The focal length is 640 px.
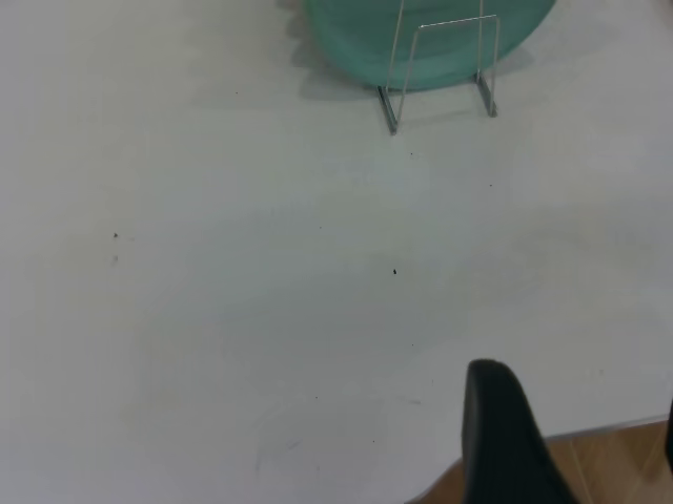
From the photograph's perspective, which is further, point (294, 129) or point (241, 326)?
point (294, 129)

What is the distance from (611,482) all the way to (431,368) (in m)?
0.13

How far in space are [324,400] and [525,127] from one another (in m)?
0.28

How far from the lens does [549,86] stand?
54.7 cm

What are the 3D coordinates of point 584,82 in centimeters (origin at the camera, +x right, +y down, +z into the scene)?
(20.2, -15.0, 54.7)

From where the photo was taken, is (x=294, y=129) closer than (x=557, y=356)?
No

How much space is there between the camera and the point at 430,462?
1.343 ft

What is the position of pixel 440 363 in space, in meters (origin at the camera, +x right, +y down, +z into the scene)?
(0.066, 0.071, 0.438)

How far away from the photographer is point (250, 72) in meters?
0.57

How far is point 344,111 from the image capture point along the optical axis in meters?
0.55

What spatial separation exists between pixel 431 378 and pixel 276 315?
118 mm

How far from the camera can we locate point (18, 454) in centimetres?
42.5

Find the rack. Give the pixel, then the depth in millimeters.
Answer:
[488,95], 544 millimeters

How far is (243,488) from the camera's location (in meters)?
0.41

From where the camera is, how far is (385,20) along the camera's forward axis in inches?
18.63

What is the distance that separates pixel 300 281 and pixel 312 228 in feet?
0.15

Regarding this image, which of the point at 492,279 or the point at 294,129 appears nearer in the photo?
the point at 492,279

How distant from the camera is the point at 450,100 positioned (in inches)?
21.43
